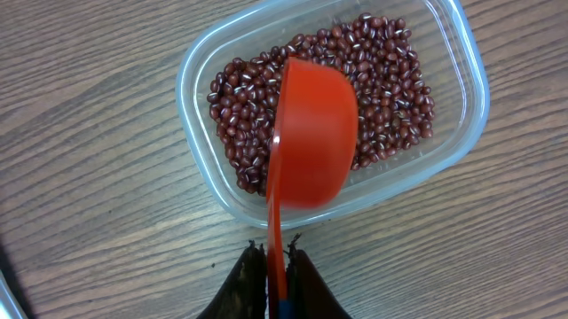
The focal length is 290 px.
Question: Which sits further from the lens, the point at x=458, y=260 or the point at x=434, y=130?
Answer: My answer is the point at x=458, y=260.

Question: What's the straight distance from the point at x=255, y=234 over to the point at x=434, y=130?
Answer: It comes to 146 mm.

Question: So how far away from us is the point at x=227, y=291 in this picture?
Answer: That's 65 mm.

